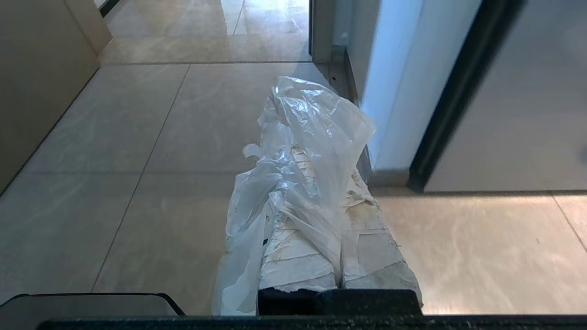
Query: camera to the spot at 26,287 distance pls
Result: roughly 71.5 cm
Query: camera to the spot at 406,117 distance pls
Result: roughly 68.0 cm
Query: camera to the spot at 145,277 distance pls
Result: roughly 72.2 cm
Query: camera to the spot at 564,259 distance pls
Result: roughly 72.1 cm
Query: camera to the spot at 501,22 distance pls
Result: roughly 47.4 cm
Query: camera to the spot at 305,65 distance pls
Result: roughly 128.5 cm
